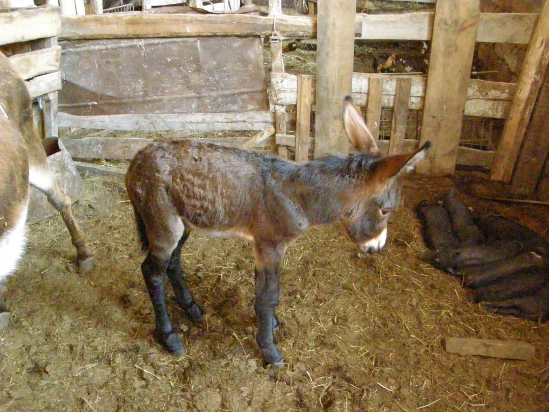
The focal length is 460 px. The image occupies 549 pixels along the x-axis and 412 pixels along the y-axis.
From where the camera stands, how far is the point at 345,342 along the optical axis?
11.5ft

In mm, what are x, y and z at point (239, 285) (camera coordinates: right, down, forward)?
(-310, 714, 4082)

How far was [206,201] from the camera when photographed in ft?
9.77

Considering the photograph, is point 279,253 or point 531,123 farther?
point 531,123

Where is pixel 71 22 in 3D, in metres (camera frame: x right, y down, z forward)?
(-2.38, -2.16, 5.34)

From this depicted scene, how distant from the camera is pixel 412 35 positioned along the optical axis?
495cm

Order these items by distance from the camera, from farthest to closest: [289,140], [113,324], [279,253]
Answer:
1. [289,140]
2. [113,324]
3. [279,253]

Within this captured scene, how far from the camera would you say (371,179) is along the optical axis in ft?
9.53

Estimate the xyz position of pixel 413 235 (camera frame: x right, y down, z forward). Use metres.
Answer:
(1.45, 0.31, 4.73)

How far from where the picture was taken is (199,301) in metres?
3.90

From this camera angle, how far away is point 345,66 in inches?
198

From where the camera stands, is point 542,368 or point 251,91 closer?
point 542,368

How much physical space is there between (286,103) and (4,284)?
3.47 metres

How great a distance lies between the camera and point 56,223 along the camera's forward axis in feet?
16.3

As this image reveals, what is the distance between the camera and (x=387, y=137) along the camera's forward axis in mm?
6312

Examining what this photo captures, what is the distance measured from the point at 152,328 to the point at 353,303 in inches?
65.5

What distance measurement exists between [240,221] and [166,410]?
1334mm

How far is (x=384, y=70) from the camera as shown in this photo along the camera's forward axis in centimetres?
725

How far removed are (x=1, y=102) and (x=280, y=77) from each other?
3008mm

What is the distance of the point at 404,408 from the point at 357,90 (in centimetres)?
351

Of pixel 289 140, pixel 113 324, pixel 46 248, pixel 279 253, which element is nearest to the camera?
pixel 279 253

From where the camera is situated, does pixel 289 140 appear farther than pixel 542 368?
Yes

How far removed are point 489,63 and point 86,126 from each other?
6003mm
